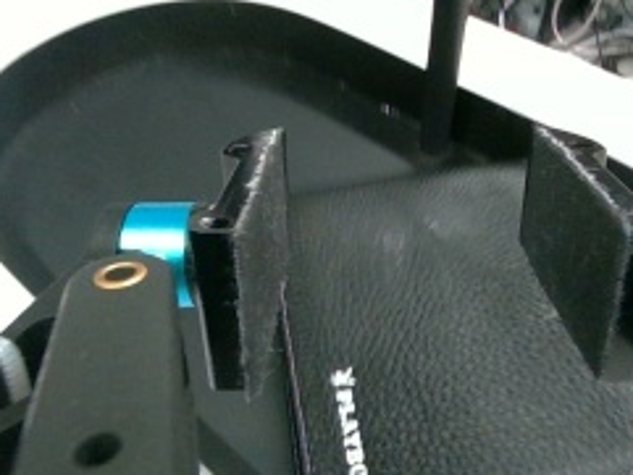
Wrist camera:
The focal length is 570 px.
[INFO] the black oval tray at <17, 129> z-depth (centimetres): 24.1
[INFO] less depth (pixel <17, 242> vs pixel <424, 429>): pixel <424, 429>
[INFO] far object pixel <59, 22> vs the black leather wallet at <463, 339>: pixel <59, 22>
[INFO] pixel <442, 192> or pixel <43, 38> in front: pixel <442, 192>
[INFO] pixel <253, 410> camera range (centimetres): 16.7
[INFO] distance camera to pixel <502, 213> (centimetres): 18.4
